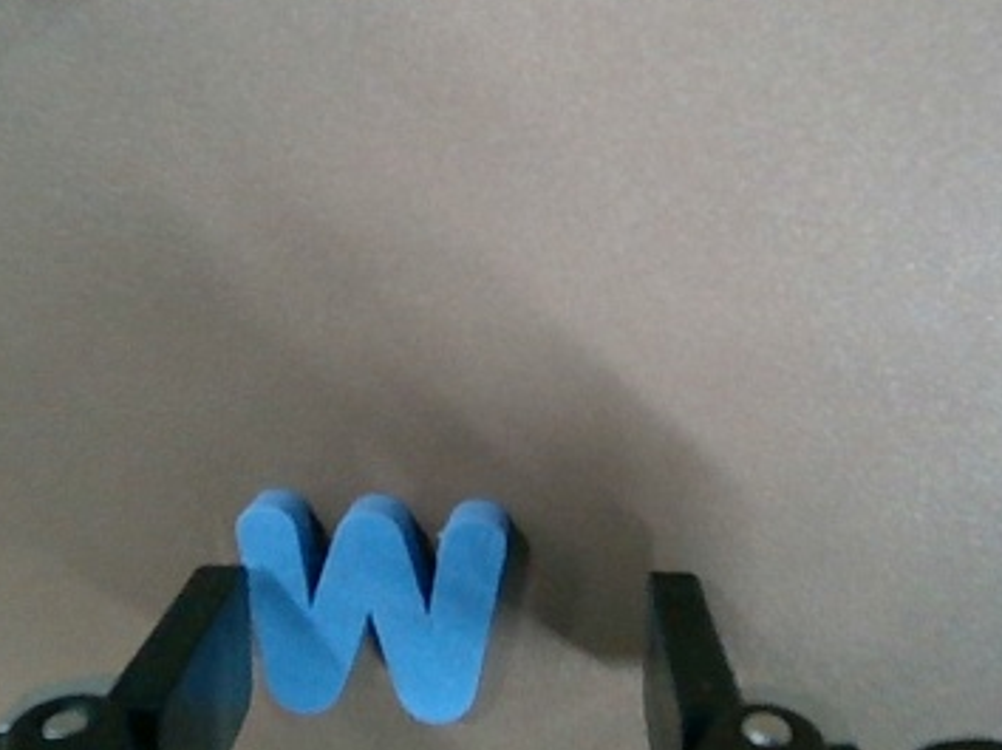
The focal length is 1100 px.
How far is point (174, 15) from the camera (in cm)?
15.4
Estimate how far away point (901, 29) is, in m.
0.149
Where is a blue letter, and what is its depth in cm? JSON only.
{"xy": [315, 598], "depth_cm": 15.2}
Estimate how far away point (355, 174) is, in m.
0.156
